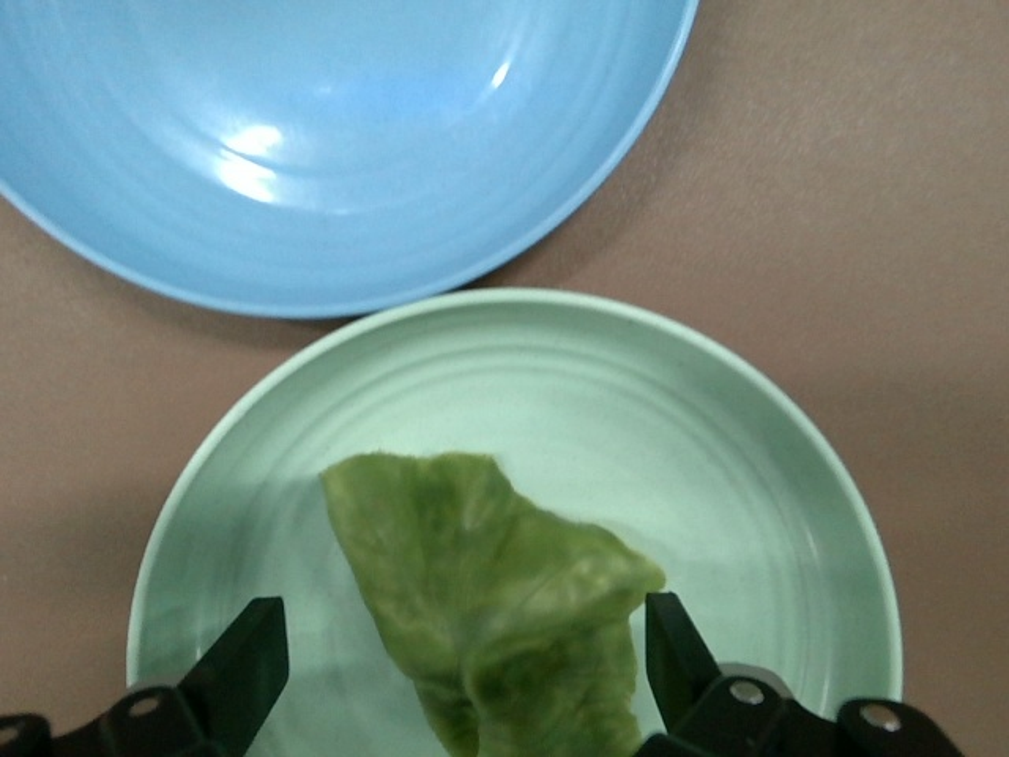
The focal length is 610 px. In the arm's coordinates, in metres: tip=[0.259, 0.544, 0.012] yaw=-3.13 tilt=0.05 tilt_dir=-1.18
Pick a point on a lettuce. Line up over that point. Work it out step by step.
Lettuce: at (498, 600)
Spot straight below the gripper: (467, 603)
Offset right in the image ≈ 0.008 m
Offset up in the image ≈ 0.004 m
Image right, in the arm's axes = (cos(yaw), sin(yaw)) = (cos(-3.13), sin(-3.13)) = (-1.000, -0.012)
Image up, in the arm's axes = (-sin(yaw), cos(yaw)) = (0.012, -1.000)
Move = offset right * image right + offset up * image up = 0.008 * (-1.000, -0.012) + 0.004 * (0.012, -1.000) = (-0.008, -0.004) m
New position = tip + move = (0.259, 0.544) + (-0.008, -0.004) = (0.251, 0.540) m
Length of the move = sqrt((-0.008)^2 + (-0.004)^2) = 0.009 m
Lined up before the move (within 0.02 m)? 0.009 < 0.02, so yes
